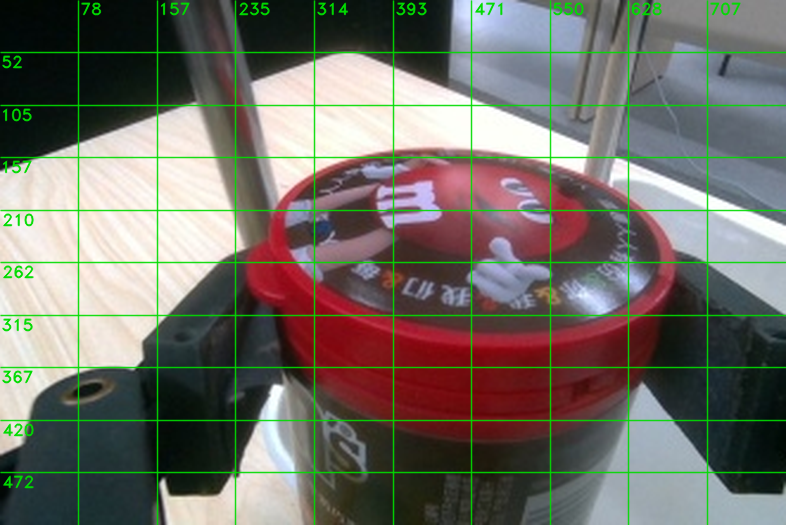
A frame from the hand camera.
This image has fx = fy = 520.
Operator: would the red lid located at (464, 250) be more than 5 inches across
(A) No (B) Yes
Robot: A
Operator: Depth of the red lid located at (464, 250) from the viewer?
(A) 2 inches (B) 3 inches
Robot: B
